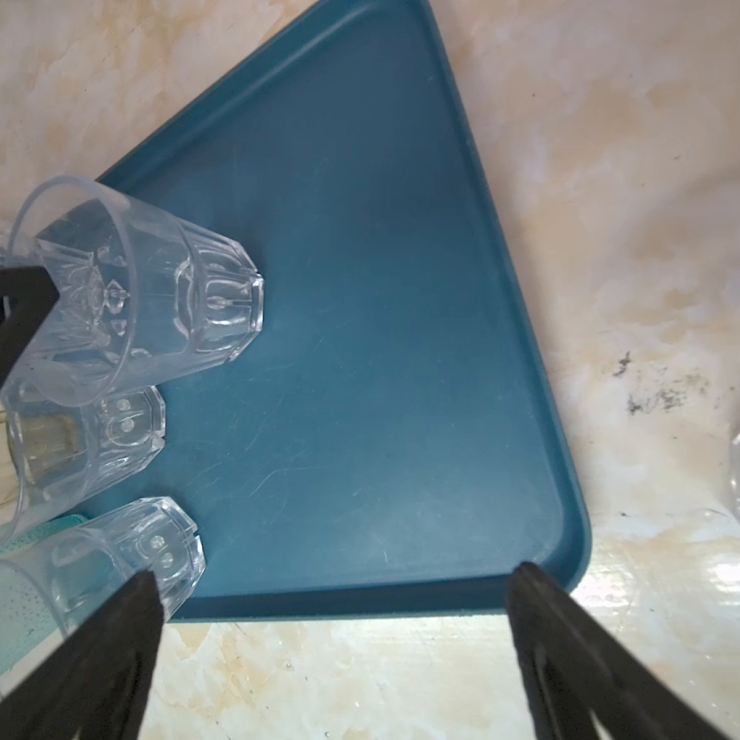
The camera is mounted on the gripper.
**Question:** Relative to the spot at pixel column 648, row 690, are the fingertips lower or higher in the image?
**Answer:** higher

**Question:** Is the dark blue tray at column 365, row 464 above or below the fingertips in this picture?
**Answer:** above

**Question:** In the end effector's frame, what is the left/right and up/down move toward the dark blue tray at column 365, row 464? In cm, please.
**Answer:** right 1.3 centimeters, down 5.4 centimeters

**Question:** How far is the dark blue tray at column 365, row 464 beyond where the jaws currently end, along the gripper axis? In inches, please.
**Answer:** 4.2 inches

